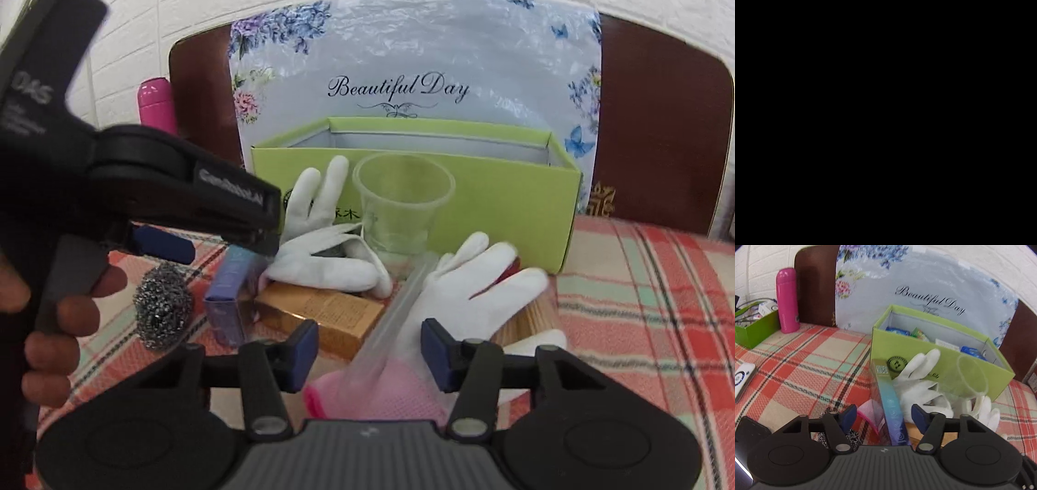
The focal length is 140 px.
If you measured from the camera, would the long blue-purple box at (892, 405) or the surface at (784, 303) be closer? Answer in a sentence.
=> The nearer to the camera, of the long blue-purple box at (892, 405) and the surface at (784, 303), is the long blue-purple box at (892, 405).
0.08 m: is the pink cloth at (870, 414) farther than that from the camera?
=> Yes.
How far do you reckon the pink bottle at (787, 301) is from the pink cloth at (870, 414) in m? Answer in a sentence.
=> The distance from the pink bottle at (787, 301) to the pink cloth at (870, 414) is 0.361 m.
